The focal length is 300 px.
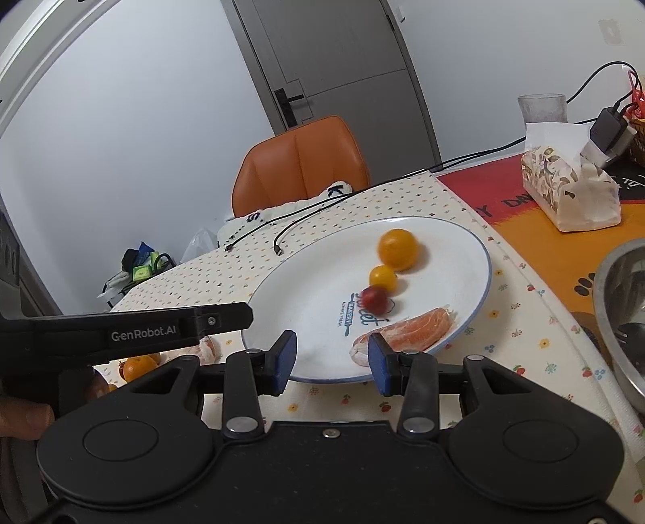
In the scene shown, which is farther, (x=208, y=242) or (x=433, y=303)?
(x=208, y=242)

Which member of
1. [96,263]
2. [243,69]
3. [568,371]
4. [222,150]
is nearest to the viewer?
[568,371]

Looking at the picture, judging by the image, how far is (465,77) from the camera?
0.967 meters

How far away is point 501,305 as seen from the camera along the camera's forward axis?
20.3 centimetres

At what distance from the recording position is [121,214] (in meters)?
1.732

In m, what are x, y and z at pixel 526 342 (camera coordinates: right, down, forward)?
(0.130, 0.051, 0.166)

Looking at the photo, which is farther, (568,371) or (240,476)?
(568,371)

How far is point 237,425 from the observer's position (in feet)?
0.183

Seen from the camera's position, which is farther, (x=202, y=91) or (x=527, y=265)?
(x=202, y=91)

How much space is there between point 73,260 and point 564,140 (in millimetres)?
2939

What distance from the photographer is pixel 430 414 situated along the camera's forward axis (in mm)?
60

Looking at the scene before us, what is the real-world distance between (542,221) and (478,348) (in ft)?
0.641

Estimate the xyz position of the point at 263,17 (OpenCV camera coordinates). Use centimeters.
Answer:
(-38.9, -140.5, 123.2)

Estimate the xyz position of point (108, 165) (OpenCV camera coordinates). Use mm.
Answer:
(-1529, -692, 1557)

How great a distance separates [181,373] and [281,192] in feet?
3.028

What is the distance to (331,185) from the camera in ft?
2.675

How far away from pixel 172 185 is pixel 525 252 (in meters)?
1.936

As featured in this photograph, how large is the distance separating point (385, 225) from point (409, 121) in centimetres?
155.1

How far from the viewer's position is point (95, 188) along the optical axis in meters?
1.613

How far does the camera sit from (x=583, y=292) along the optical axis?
0.583 feet

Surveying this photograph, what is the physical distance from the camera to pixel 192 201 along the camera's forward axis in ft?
5.716

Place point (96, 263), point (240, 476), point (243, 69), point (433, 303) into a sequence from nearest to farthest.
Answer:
1. point (240, 476)
2. point (433, 303)
3. point (243, 69)
4. point (96, 263)

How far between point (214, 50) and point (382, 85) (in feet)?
3.307
